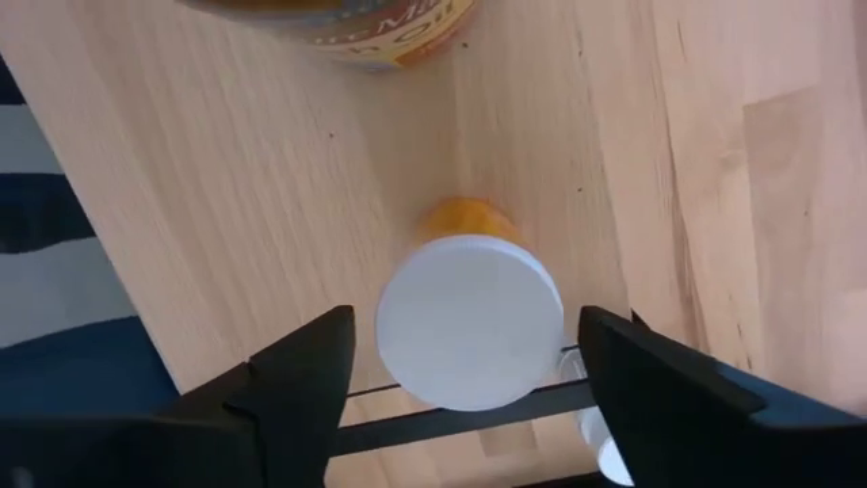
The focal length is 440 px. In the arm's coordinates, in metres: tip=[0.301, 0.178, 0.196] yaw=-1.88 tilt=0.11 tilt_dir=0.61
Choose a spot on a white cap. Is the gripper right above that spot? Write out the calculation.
White cap: pixel (470, 305)
Going straight down, the gripper lands at: (472, 321)
Error right in the picture ~ -0.001 m
Error up in the picture ~ 0.008 m
Picture right, in the arm's axes = (cos(yaw), sin(yaw)) = (cos(-1.88), sin(-1.88)) = (-0.304, -0.953)
Picture up, in the arm's axes = (-sin(yaw), cos(yaw)) = (0.953, -0.304)
Move = error right * picture right + error up * picture up = -0.001 * (-0.304, -0.953) + 0.008 * (0.953, -0.304) = (0.008, -0.001) m
New position = tip + move = (0.301, 0.178) + (0.008, -0.001) = (0.309, 0.177) m
Length of the move = sqrt(0.008**2 + (-0.001)**2) = 0.008 m
Lined up (within 0.02 m)? 0.008 < 0.02, so yes
